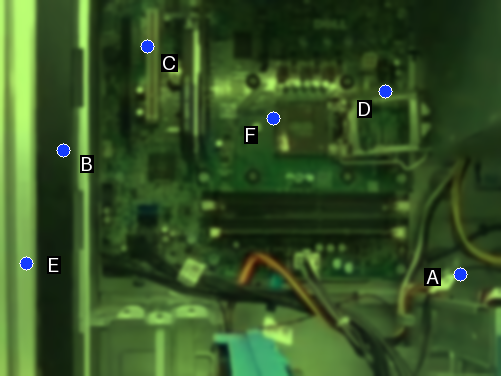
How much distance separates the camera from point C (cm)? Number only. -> 47.1
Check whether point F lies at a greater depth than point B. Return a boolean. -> true
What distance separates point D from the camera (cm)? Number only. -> 49.0
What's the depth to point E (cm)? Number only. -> 47.9
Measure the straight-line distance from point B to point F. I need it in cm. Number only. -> 20.8
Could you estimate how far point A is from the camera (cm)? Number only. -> 49.0
